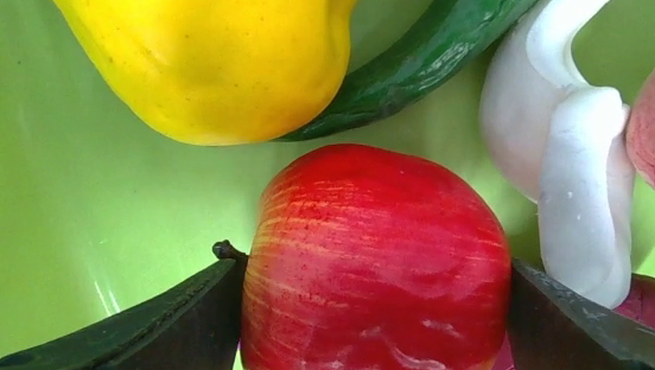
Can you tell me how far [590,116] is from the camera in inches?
4.74

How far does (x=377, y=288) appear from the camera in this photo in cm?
10.8

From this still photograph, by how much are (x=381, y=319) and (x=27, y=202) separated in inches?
4.66

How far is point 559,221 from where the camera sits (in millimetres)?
120

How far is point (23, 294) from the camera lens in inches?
6.27

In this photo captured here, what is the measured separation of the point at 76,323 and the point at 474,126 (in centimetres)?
15.0

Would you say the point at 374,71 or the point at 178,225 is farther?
the point at 178,225

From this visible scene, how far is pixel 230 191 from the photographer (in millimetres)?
177

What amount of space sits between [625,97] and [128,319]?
0.17 metres

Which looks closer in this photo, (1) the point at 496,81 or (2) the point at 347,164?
(2) the point at 347,164

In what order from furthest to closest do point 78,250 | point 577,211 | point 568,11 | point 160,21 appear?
1. point 78,250
2. point 568,11
3. point 577,211
4. point 160,21

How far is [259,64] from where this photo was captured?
0.345 ft

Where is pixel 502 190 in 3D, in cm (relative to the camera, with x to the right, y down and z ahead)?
(6.4, 0.2, 18.2)

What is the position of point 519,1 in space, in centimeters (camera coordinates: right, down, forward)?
(5.3, -5.1, 13.8)

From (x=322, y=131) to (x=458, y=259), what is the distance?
2.48 inches

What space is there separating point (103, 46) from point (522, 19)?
11.5 cm

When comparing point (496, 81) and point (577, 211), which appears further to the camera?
point (496, 81)

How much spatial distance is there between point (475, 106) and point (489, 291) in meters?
0.08

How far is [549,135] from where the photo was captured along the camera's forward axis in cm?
12.5

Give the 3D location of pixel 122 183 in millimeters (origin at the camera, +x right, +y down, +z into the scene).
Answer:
(-66, 0, 174)

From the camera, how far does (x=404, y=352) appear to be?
0.11 meters

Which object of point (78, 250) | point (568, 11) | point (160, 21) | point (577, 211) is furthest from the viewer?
point (78, 250)

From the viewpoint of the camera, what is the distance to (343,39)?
0.426ft
